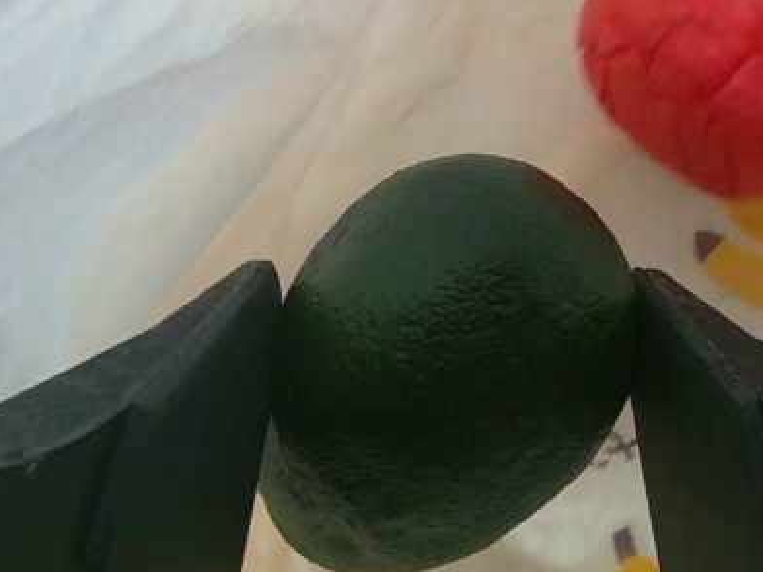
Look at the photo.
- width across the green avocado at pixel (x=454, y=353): 5.3 cm.
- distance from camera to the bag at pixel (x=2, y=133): 28.6 cm.
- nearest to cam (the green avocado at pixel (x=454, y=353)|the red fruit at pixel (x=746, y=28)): The green avocado.
